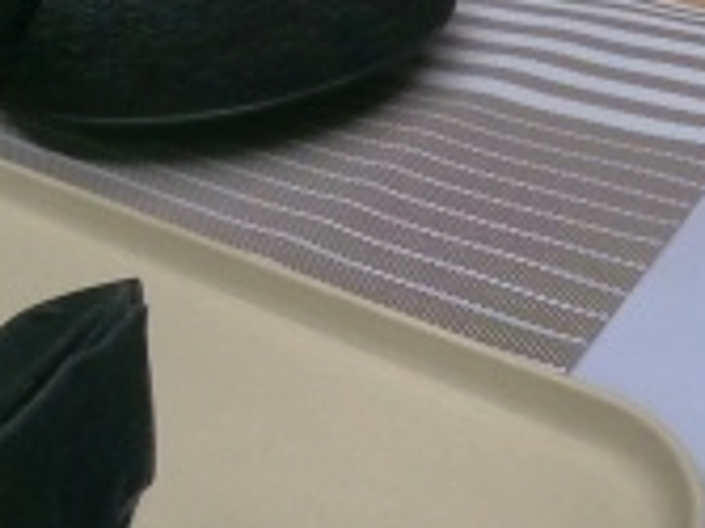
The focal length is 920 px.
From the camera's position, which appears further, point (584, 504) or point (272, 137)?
point (272, 137)

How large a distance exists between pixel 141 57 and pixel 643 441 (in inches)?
11.68

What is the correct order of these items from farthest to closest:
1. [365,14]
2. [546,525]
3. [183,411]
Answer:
[365,14], [183,411], [546,525]

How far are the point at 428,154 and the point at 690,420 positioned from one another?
0.150m

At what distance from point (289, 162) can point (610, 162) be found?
0.114m

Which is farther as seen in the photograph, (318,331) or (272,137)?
(272,137)

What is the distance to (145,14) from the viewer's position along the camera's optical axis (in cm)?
44.9

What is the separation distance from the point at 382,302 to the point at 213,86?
15.3 cm

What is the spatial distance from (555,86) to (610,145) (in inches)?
1.99

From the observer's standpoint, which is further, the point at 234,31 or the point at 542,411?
the point at 234,31

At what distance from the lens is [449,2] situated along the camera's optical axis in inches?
15.27

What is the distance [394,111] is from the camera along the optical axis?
0.359 m

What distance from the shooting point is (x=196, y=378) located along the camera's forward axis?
0.248 metres

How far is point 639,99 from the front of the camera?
1.137 ft

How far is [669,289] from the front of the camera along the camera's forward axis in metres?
0.255

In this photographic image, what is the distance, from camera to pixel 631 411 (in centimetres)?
20.2

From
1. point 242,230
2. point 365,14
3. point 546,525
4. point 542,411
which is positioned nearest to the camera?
point 546,525

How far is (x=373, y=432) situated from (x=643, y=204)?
12.6 cm

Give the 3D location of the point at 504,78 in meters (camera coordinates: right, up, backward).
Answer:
(0.063, 0.076, -0.374)

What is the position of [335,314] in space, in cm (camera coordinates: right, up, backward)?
(-0.4, -1.4, -25.2)

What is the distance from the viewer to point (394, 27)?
1.284ft

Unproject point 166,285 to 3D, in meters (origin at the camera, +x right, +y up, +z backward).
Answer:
(-0.055, -0.006, -0.283)

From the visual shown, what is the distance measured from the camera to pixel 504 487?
0.204m
